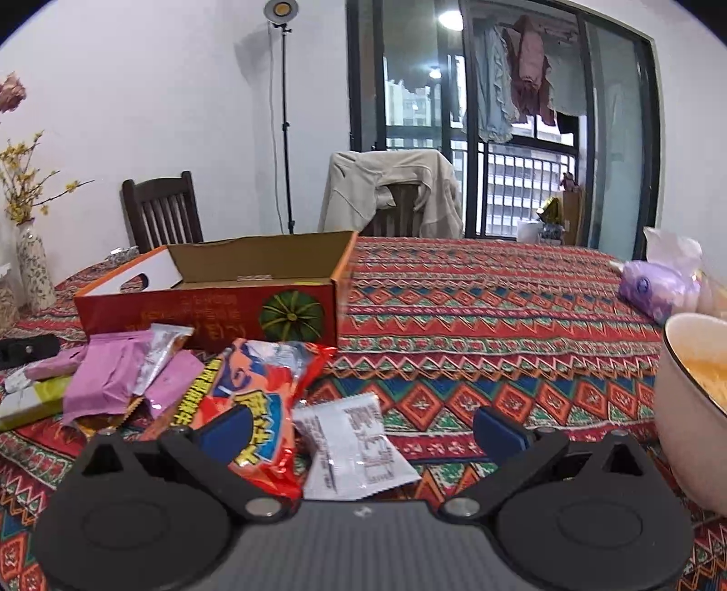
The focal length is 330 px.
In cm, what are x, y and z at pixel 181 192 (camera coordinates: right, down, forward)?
(-71.7, -53.5, 111.2)

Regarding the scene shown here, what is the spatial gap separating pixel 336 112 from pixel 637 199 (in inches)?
90.11

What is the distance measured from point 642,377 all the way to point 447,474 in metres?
0.232

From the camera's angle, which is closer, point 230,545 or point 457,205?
point 230,545

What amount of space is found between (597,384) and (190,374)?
0.341 metres

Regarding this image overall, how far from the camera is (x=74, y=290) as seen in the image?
0.542 meters

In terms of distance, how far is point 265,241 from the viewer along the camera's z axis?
0.480m

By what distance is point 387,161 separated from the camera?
115.7cm

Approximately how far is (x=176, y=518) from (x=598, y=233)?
269.2cm

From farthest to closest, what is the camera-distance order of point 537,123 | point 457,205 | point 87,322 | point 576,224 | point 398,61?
point 576,224, point 537,123, point 398,61, point 457,205, point 87,322

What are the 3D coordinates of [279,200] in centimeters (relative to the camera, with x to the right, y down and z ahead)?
(-47.1, -71.6, 175.3)

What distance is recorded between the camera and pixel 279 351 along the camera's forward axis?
0.244 metres

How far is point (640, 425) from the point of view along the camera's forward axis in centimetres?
19.1

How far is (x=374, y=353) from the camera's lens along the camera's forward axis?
31.0 centimetres

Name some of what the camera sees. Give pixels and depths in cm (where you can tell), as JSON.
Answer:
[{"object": "purple tissue pack", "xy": [654, 286]}, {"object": "red-orange packet", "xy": [268, 404], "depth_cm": 19.8}, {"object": "open red cardboard box", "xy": [204, 309], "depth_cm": 28.5}, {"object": "cream bowl", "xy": [685, 409]}, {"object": "white sachet", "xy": [358, 447], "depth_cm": 18.5}]

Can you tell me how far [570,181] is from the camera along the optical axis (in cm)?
312.3

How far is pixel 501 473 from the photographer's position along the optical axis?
0.066 meters

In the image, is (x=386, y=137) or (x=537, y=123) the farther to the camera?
(x=537, y=123)
